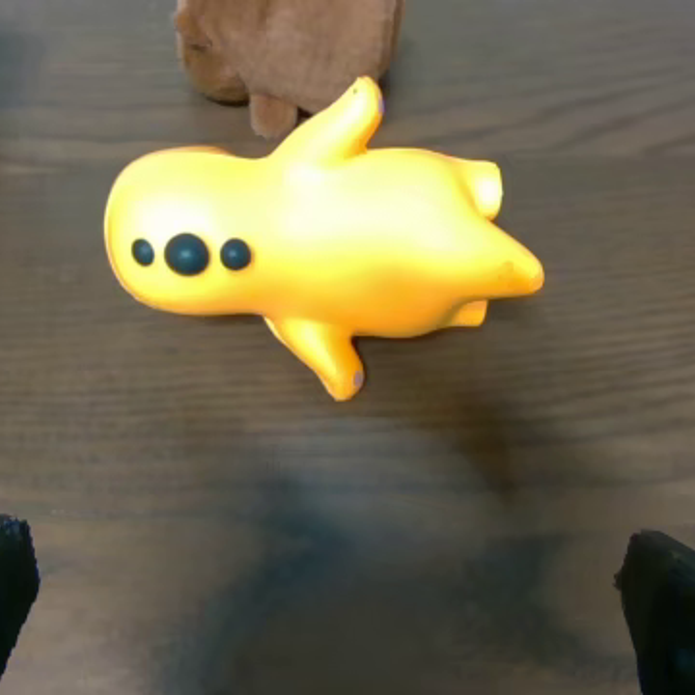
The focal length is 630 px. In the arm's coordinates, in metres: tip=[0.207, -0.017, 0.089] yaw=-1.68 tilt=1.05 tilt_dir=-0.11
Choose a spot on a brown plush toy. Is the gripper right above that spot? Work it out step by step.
Brown plush toy: pixel (275, 55)
Going straight down, the gripper lands at: (326, 674)
Error right in the picture ≈ -0.021 m
Error up in the picture ≈ 0.232 m
Picture right, in the arm's axes = (cos(yaw), sin(yaw)) = (cos(-1.68), sin(-1.68)) = (-0.109, -0.994)
Picture up, in the arm's axes = (-sin(yaw), cos(yaw)) = (0.994, -0.109)
Move = error right × picture right + error up × picture up = -0.021 × (-0.109, -0.994) + 0.232 × (0.994, -0.109) = (0.233, -0.004) m
Target = tip + move = (0.207, -0.017) + (0.233, -0.004) = (0.440, -0.021) m
Distance to move = √(0.233² + (-0.004)²) = 0.233 m
Lined up (within 0.02 m)? 0.233 ≥ 0.02, so no
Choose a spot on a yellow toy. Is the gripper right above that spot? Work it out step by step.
Yellow toy: pixel (331, 238)
Going straight down, the gripper lands at: (326, 674)
Error right in the picture ≈ 0.002 m
Error up in the picture ≈ 0.110 m
Picture right, in the arm's axes = (cos(yaw), sin(yaw)) = (cos(-1.68), sin(-1.68)) = (-0.109, -0.994)
Picture up, in the arm's axes = (-sin(yaw), cos(yaw)) = (0.994, -0.109)
Move = error right × picture right + error up × picture up = 0.002 × (-0.109, -0.994) + 0.110 × (0.994, -0.109) = (0.109, -0.014) m
Target = tip + move = (0.207, -0.017) + (0.109, -0.014) = (0.316, -0.031) m
Distance to move = √(0.109² + (-0.014)²) = 0.110 m
Lined up (within 0.02 m)? 0.110 ≥ 0.02, so no
